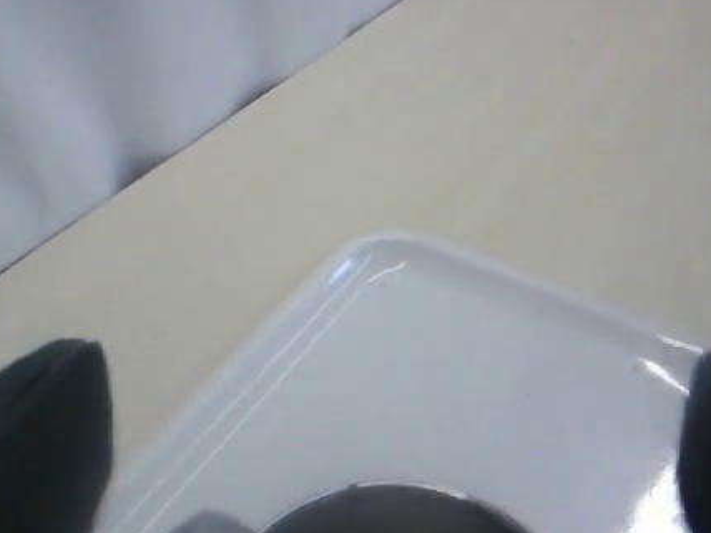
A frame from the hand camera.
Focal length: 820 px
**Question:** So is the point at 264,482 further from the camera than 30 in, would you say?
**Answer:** No.

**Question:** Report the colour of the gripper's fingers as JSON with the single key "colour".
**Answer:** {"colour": "black"}

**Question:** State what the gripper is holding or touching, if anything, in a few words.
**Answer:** Nothing visible

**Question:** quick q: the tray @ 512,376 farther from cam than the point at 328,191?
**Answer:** No.

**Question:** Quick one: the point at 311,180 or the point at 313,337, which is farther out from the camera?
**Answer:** That's the point at 311,180.

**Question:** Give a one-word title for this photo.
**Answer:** Tray

